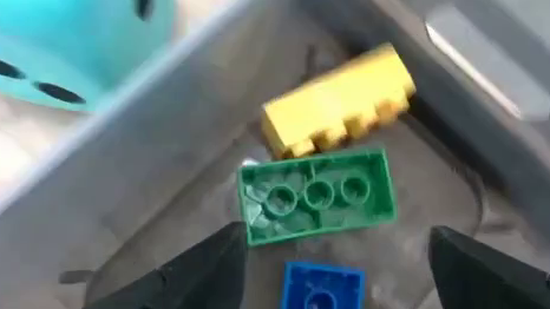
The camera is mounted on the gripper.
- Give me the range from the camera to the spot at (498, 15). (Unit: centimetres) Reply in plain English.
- From the viewpoint of this photo, the spot at (498, 15) is 12.8 cm away.
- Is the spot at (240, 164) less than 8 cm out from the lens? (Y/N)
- N
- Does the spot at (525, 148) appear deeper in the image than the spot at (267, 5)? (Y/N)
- Y
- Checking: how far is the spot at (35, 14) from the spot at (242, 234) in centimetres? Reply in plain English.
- As the crow flies, the spot at (35, 14) to the spot at (242, 234) is 8.6 cm.
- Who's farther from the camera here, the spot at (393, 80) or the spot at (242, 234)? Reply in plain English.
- Of the two, the spot at (393, 80) and the spot at (242, 234), the farther is the spot at (393, 80).
